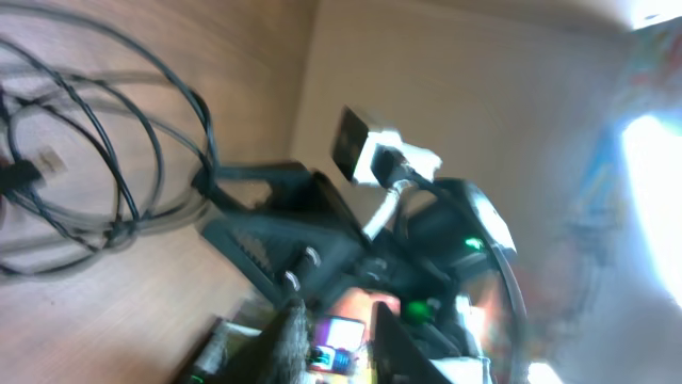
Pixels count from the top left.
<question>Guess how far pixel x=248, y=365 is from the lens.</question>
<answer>5.9 cm</answer>
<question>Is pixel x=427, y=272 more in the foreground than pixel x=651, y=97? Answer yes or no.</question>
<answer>Yes</answer>
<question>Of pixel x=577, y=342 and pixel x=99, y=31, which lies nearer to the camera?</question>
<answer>Pixel x=99, y=31</answer>
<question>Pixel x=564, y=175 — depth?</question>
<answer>91.3 cm</answer>
